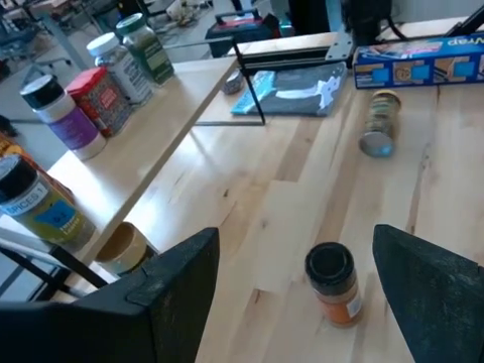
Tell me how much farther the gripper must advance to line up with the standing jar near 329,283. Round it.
around 0.14 m
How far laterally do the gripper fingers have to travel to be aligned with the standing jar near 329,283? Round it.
right by 0.05 m
